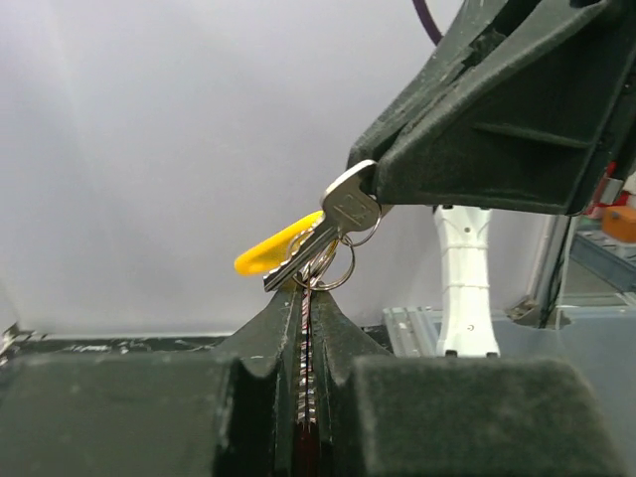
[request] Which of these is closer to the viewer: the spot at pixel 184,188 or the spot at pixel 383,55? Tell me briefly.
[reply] It's the spot at pixel 383,55.
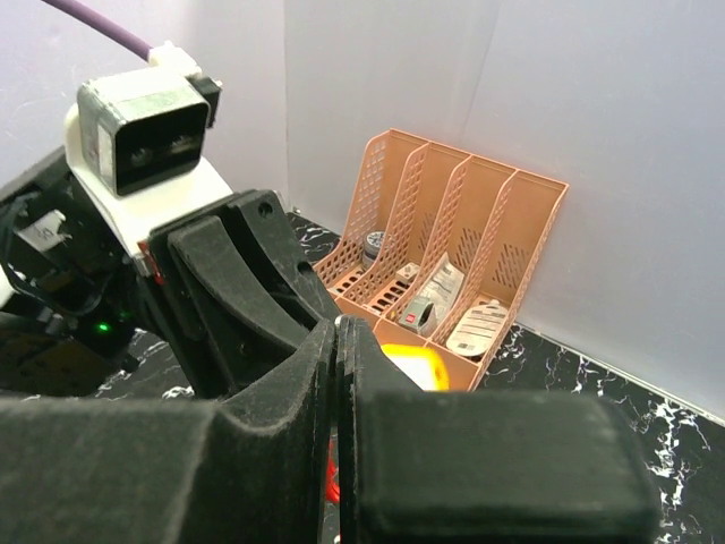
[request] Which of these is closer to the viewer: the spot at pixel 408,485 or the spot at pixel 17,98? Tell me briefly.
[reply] It's the spot at pixel 408,485.
